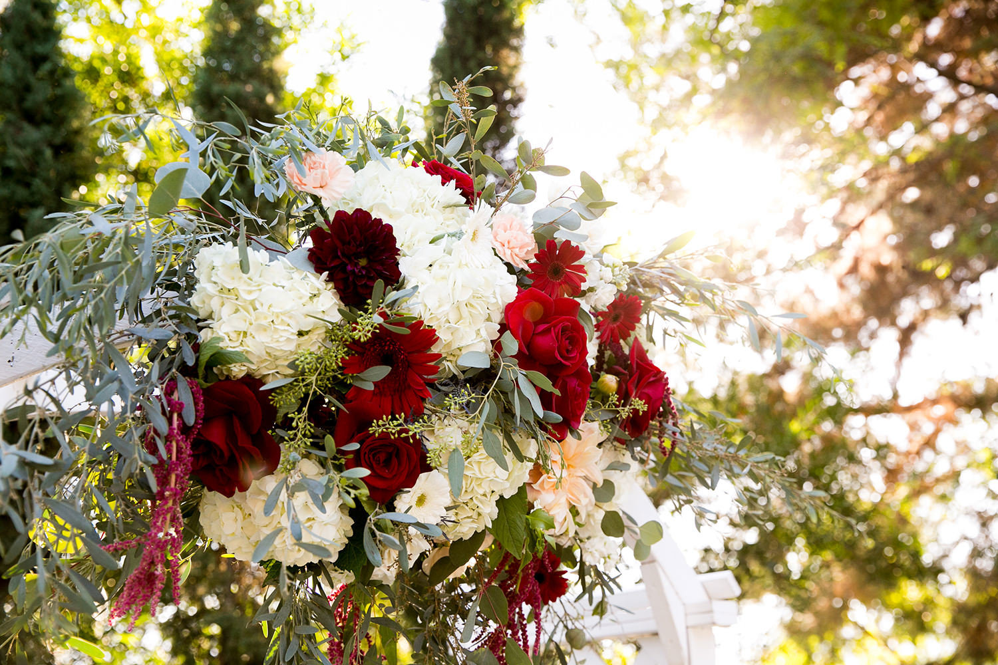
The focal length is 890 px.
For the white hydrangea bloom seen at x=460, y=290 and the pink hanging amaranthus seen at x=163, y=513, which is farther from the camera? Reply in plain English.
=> The white hydrangea bloom.
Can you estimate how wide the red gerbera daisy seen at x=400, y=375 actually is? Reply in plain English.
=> Probably around 0.088 m.
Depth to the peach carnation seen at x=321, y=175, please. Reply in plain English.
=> Depth: 0.785 m.
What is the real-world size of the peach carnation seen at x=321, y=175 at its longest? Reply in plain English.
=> It's 0.061 m long.
